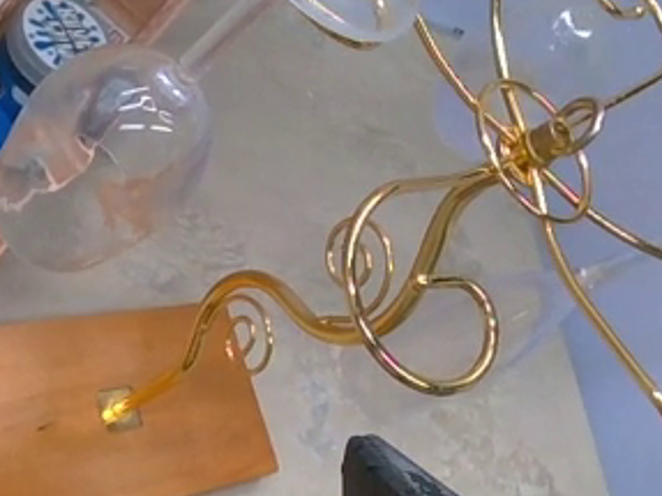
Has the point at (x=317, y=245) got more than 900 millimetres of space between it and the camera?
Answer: nope
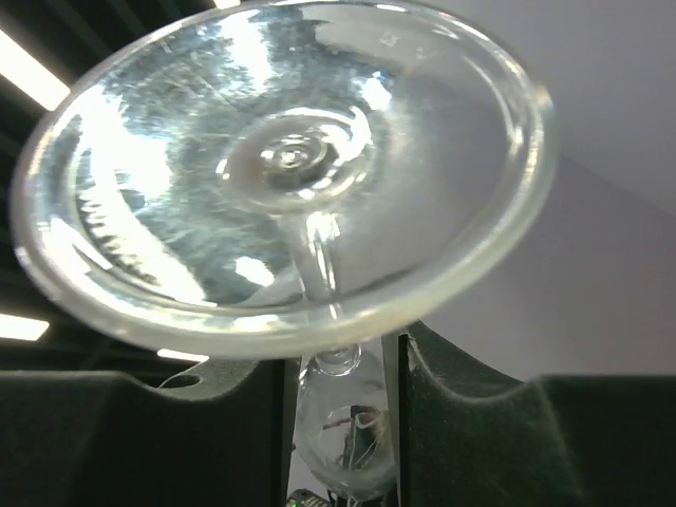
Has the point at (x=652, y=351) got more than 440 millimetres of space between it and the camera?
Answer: yep
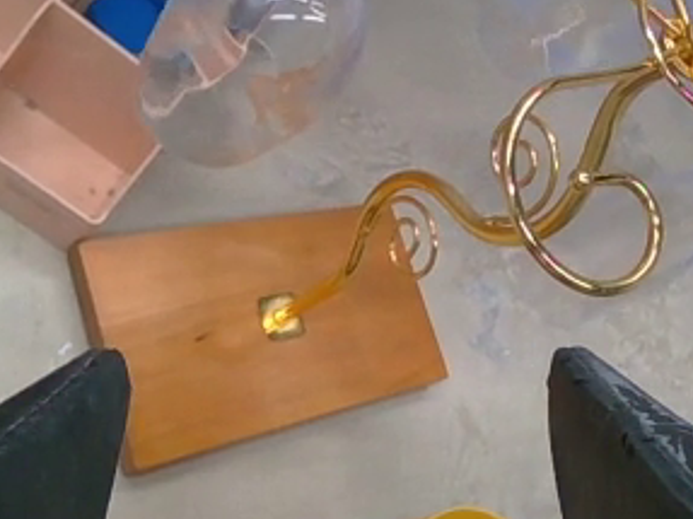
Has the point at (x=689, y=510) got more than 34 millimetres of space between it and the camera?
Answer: yep
